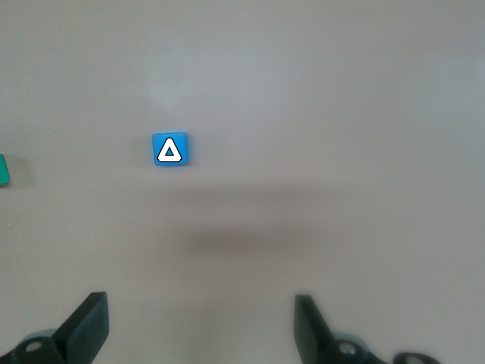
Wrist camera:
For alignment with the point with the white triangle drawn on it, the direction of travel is left.
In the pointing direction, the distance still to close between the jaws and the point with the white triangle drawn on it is 34.6 cm.
